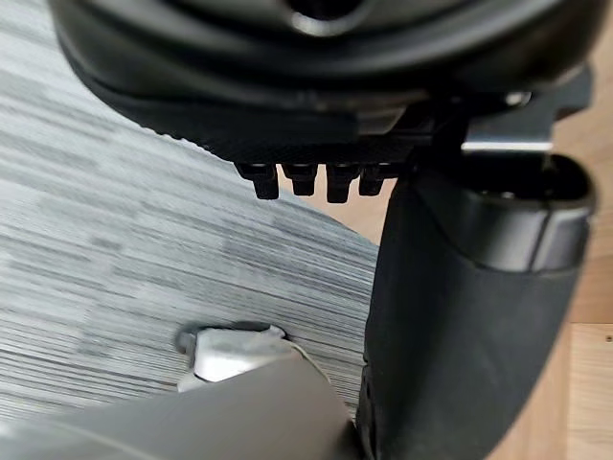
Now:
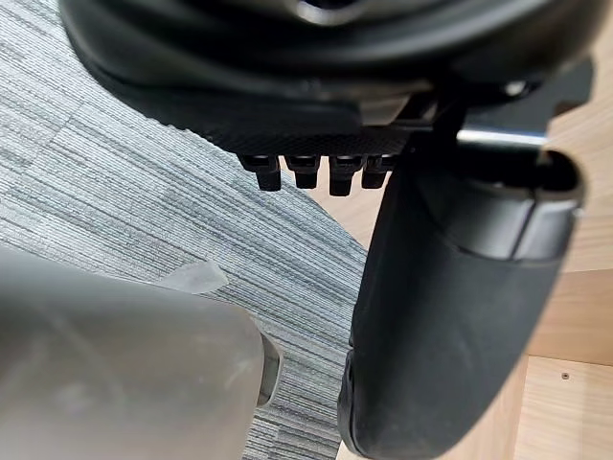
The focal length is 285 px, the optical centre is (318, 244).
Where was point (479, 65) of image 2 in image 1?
on the gripper
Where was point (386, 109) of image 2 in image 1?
on the gripper
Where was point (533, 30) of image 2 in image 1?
on the gripper
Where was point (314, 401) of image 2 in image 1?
hidden
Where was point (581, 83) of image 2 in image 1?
on the gripper
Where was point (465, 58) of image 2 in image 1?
on the gripper
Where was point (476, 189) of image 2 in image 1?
on the gripper
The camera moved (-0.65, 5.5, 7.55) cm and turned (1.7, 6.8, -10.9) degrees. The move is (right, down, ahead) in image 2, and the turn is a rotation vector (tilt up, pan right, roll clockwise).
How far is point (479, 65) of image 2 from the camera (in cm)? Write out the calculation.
Match in image 1: it moves with the camera, so can't triangulate
Estimated depth: about 4.1 cm
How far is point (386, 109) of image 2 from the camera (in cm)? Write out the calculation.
Match in image 1: it moves with the camera, so can't triangulate
Estimated depth: about 4.8 cm
